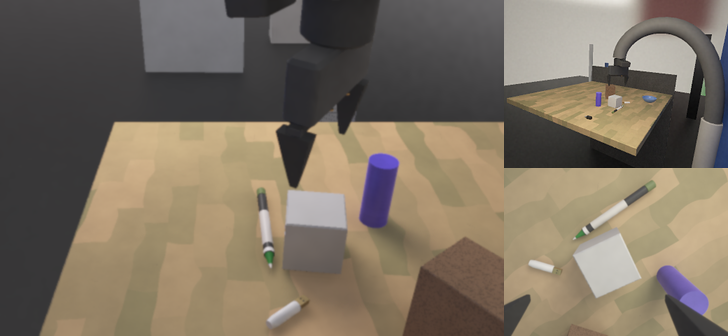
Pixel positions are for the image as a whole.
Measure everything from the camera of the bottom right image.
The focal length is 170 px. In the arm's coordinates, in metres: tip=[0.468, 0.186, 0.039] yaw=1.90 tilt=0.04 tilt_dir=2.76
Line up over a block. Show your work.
Block: at (606, 263)
Where the gripper would land: (599, 268)
Error right in the picture ≈ 0.007 m
Error up in the picture ≈ 0.005 m
Picture right, in the arm's axes = (cos(yaw), sin(yaw)) = (cos(1.90), sin(1.90)) = (-0.323, 0.946)
Picture up, in the arm's axes = (-sin(yaw), cos(yaw)) = (-0.946, -0.323)
Move = error right × picture right + error up × picture up = 0.007 × (-0.323, 0.946) + 0.005 × (-0.946, -0.323) = (-0.007, 0.005) m
New position = tip + move = (0.468, 0.186) + (-0.007, 0.005) = (0.461, 0.191) m
Distance to move = √((-0.007)² + 0.005²) = 0.009 m
Lined up before the move (within 0.02 m)? 0.009 < 0.02, so yes
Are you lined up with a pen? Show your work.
Pen: at (617, 209)
Where the gripper would land: (599, 268)
Error right in the picture ≈ 0.022 m
Error up in the picture ≈ 0.062 m
Picture right, in the arm's axes = (cos(yaw), sin(yaw)) = (cos(1.90), sin(1.90)) = (-0.323, 0.946)
Picture up, in the arm's axes = (-sin(yaw), cos(yaw)) = (-0.946, -0.323)
Move = error right × picture right + error up × picture up = 0.022 × (-0.323, 0.946) + 0.062 × (-0.946, -0.323) = (-0.066, 0.001) m
New position = tip + move = (0.468, 0.186) + (-0.066, 0.001) = (0.402, 0.187) m
Distance to move = √((-0.066)² + 0.001²) = 0.066 m
Lined up (within 0.02 m)? 0.066 ≥ 0.02, so no
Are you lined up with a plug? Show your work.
Plug: at (545, 267)
Where the gripper would land: (599, 268)
Error right in the picture ≈ -0.077 m
Error up in the picture ≈ -0.016 m
Picture right, in the arm's axes = (cos(yaw), sin(yaw)) = (cos(1.90), sin(1.90)) = (-0.323, 0.946)
Picture up, in the arm's axes = (-sin(yaw), cos(yaw)) = (-0.946, -0.323)
Move = error right × picture right + error up × picture up = -0.077 × (-0.323, 0.946) + (-0.016) × (-0.946, -0.323) = (0.040, -0.068) m
New position = tip + move = (0.468, 0.186) + (0.040, -0.068) = (0.508, 0.118) m
Distance to move = √(0.040² + (-0.068)²) = 0.079 m
Lined up (within 0.02 m)? 0.079 ≥ 0.02, so no
